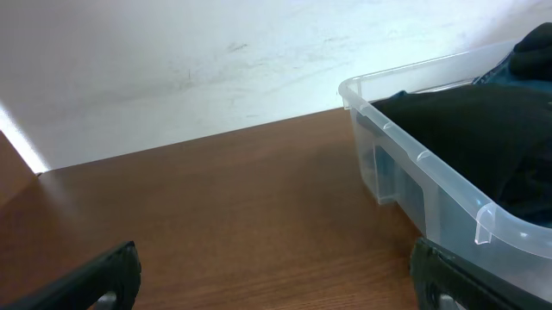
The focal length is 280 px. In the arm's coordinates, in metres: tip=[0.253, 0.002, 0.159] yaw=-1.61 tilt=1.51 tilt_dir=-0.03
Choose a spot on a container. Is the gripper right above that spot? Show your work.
Container: at (405, 151)
Spot straight below the gripper: below the image
Gap right in the image ≈ 0.089 m
Gap up in the image ≈ 0.111 m
Image right, in the arm's axes = (cos(yaw), sin(yaw)) = (cos(-1.61), sin(-1.61)) = (-0.039, -0.999)
Image up, in the arm's axes = (-sin(yaw), cos(yaw)) = (0.999, -0.039)
Move = gap right × image right + gap up × image up = 0.089 × (-0.039, -0.999) + 0.111 × (0.999, -0.039) = (0.107, -0.093) m
Target = tip + move = (0.253, 0.002) + (0.107, -0.093) = (0.360, -0.091) m
Distance to move = √(0.107² + (-0.093)²) = 0.142 m
Lined up (within 0.02 m)? 0.142 ≥ 0.02, so no
